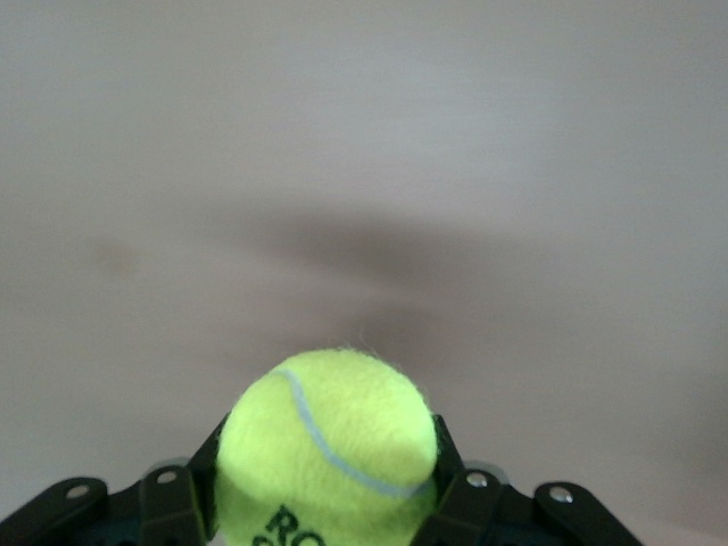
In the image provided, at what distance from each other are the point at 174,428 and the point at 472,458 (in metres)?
0.230

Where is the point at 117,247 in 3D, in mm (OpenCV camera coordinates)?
(-178, -20, 313)

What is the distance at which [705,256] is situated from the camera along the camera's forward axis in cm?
28.1

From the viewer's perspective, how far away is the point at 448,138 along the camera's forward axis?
0.915ft

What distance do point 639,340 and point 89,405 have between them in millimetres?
411

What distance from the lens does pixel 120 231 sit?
31.0 cm

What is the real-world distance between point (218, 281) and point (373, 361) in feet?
0.635

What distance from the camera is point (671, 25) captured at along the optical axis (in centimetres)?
25.5

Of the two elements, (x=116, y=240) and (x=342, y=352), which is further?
(x=116, y=240)

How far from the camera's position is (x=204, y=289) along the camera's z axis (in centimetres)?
31.5

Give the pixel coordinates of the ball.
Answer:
(328,449)

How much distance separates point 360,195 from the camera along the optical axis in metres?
0.291

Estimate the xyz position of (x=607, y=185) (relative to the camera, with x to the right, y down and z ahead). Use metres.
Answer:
(0.153, -0.056, 0.277)

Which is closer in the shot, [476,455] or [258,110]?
[258,110]

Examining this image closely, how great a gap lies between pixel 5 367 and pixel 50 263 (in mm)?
99

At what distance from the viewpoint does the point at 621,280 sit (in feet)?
0.947

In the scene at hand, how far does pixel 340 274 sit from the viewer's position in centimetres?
30.4

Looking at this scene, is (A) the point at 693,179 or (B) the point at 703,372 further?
(B) the point at 703,372
